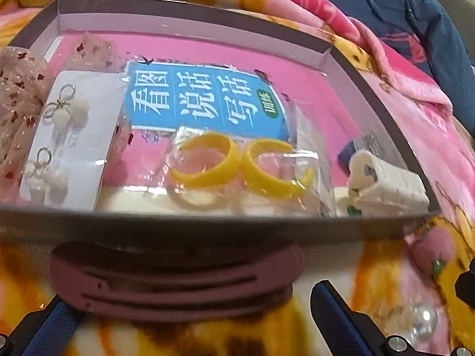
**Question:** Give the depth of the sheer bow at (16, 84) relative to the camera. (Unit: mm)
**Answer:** Looking through the camera, the sheer bow at (16, 84) is about 120 mm away.

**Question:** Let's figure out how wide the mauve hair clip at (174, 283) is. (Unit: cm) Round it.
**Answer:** Edge to edge, the mauve hair clip at (174, 283) spans 3 cm.

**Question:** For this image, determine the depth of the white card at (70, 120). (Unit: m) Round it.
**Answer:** The white card at (70, 120) appears at a camera distance of 0.11 m.

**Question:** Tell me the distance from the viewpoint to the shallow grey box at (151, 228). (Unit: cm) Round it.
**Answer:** The range from the camera to the shallow grey box at (151, 228) is 10 cm.

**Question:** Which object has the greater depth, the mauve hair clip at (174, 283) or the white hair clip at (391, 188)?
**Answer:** Ranking the mauve hair clip at (174, 283) and the white hair clip at (391, 188) by depth, the farther comes out as the white hair clip.

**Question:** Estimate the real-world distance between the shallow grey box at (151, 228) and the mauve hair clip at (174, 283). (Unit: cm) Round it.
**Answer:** distance from the shallow grey box at (151, 228) to the mauve hair clip at (174, 283) is roughly 3 cm

